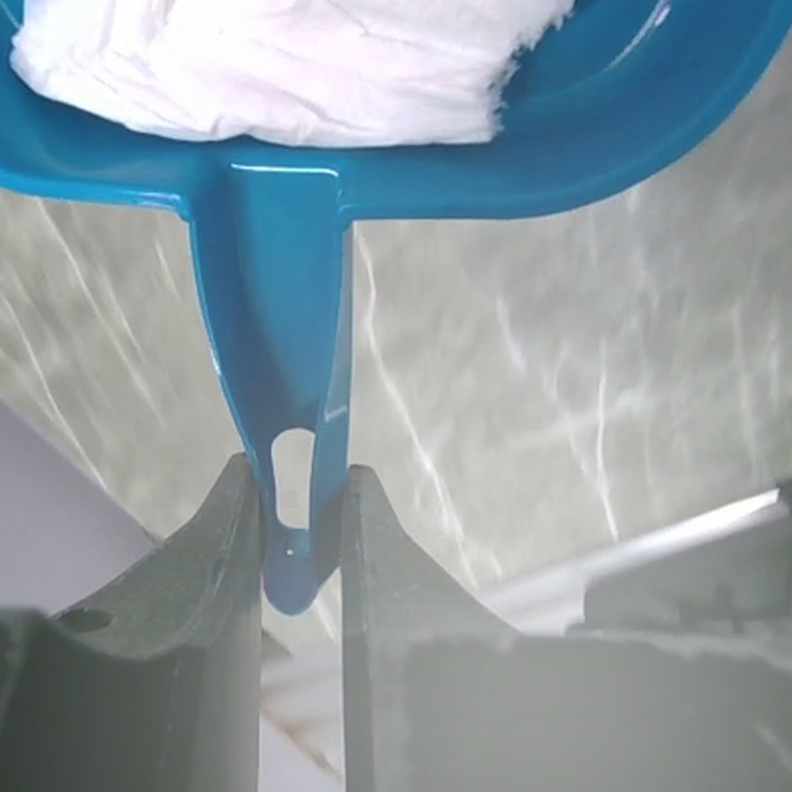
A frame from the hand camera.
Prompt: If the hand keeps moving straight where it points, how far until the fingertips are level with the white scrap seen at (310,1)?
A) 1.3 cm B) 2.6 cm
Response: A) 1.3 cm

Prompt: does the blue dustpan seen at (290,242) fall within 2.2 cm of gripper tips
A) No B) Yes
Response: A) No

